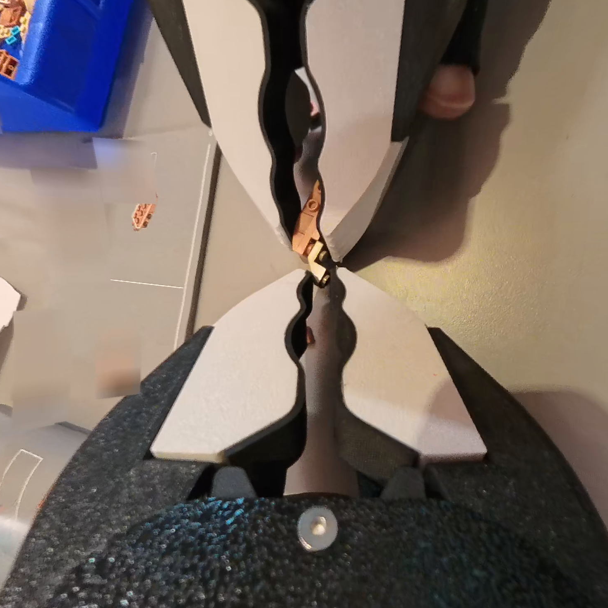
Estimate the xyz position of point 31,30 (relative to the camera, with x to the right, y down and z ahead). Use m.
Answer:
(-0.145, -0.148, 0.187)

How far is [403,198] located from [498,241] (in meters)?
0.043

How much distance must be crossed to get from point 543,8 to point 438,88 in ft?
0.290

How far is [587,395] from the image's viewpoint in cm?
10.9

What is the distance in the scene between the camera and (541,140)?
123 mm

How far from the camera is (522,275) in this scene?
4.76 inches

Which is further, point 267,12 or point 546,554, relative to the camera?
point 267,12

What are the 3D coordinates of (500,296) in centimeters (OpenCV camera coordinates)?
(7.6, -0.3, 12.4)

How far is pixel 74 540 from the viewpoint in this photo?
0.053 meters

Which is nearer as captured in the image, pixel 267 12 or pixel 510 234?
pixel 267 12

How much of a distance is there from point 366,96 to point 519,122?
0.078 m

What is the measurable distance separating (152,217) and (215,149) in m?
0.055

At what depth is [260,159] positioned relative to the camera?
0.119 metres

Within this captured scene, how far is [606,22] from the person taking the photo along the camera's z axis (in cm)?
11.7

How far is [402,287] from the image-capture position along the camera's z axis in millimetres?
140

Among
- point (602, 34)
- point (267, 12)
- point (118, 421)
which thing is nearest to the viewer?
point (118, 421)

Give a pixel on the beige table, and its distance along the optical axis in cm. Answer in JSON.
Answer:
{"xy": [570, 290], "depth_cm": 11.4}

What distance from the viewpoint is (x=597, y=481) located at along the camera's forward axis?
10.5cm
